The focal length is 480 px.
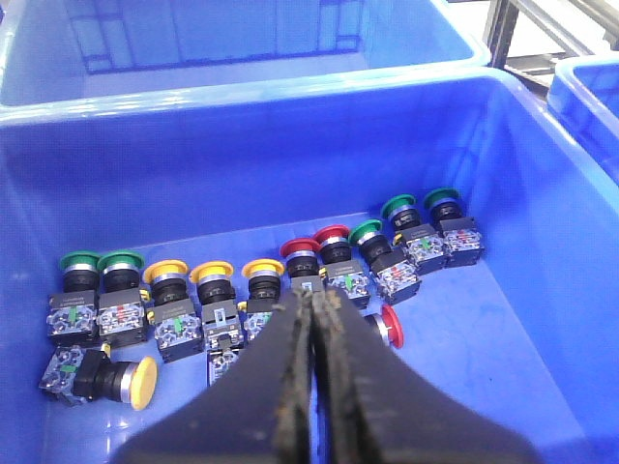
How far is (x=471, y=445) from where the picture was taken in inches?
2.15

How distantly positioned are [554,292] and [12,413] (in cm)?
39.5

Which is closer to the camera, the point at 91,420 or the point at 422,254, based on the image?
the point at 91,420

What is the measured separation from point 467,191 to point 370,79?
163mm

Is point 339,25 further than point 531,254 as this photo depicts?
Yes

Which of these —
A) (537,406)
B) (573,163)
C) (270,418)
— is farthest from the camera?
(537,406)

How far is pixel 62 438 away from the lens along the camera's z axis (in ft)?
1.136

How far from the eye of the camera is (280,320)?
9.4cm

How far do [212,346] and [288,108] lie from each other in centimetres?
19.7

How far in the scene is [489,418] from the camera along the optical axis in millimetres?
373

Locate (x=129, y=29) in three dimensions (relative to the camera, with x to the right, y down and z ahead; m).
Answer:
(-0.230, -0.232, 0.611)

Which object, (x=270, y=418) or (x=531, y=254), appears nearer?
(x=270, y=418)

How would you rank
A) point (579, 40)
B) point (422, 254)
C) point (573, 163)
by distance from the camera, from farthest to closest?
1. point (579, 40)
2. point (422, 254)
3. point (573, 163)

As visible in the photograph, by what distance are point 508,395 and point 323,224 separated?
224 millimetres

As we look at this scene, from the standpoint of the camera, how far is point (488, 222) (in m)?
0.454

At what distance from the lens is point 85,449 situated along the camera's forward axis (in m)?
0.343

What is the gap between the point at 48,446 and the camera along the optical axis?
0.341 m

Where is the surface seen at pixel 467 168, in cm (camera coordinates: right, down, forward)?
(15.5, -4.3, 47.0)

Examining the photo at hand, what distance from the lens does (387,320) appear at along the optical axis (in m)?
0.396

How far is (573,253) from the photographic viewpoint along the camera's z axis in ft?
1.164

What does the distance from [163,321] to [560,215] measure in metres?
0.317

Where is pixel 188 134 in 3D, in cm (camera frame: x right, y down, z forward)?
(-9.6, -6.1, 37.5)

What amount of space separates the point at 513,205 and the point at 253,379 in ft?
1.276
